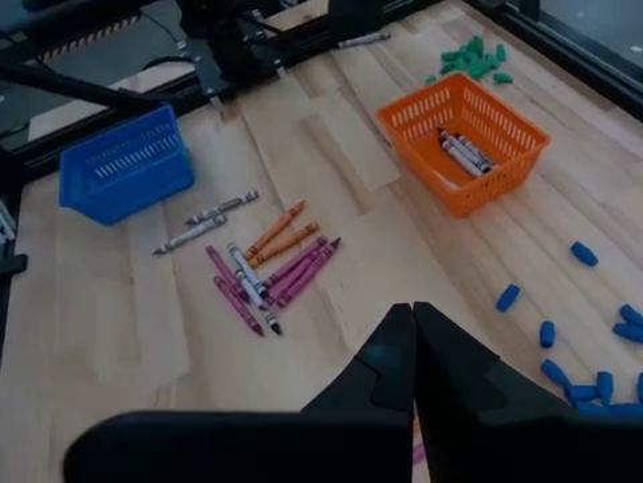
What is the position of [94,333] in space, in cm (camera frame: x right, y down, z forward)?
(-23.3, 9.5, 47.5)

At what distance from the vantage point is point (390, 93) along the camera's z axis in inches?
22.70

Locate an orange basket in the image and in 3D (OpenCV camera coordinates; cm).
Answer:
[397,128], at (8.7, -12.8, 49.0)

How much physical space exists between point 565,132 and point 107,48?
3.09m

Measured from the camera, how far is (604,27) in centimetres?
188.9

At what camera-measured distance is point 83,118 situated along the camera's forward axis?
703 millimetres

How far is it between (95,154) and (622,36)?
2.20 m

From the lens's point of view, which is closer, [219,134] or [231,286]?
[231,286]

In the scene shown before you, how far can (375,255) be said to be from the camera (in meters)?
0.43

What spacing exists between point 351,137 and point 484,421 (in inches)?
20.30

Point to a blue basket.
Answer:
[123,169]

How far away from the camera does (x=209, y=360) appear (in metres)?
0.42

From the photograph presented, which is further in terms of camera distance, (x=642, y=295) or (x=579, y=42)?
(x=579, y=42)

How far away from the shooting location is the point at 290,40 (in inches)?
27.29

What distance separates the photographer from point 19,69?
58.0 cm

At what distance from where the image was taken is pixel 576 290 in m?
0.35

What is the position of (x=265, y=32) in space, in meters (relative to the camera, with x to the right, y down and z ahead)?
(-0.087, -0.333, 0.710)

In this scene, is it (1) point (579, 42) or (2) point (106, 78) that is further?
(2) point (106, 78)

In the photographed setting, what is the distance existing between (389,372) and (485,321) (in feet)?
1.06

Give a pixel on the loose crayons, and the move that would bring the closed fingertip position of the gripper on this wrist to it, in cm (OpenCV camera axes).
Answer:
(271,252), offset (-7.3, -0.7, 35.9)
